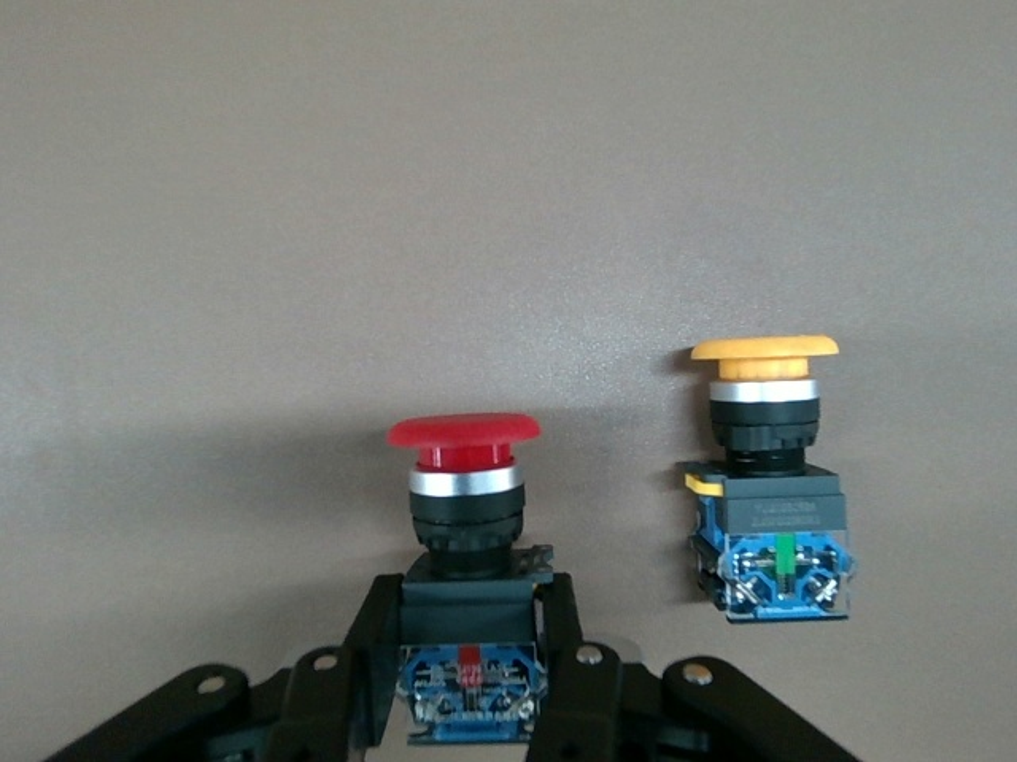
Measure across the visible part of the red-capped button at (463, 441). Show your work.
Physical size ≈ 1.4 cm
Edge pixels: (462, 414), (466, 473)
Size in the image = √((466 − 462)² + (473 − 414)²) = 59 px
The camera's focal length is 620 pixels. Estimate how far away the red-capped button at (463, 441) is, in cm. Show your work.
Depth = focal length × physical size / size in the image = 620 × 1.4 / 59 = 14.7 cm
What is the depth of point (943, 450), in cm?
19.0
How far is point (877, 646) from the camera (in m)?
0.188
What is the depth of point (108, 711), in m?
0.187
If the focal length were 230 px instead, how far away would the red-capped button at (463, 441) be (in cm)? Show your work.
Depth = focal length × physical size / size in the image = 230 × 1.4 / 59 = 5.5 cm
